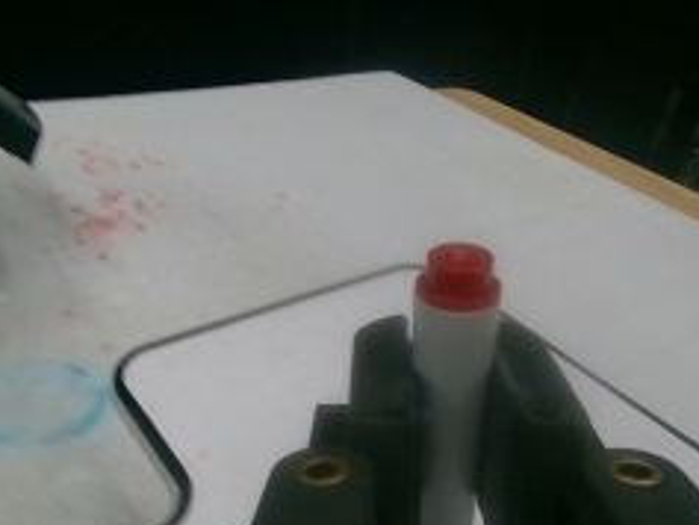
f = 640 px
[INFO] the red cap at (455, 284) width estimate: 0.4 inches
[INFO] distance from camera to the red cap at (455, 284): 3.3 inches
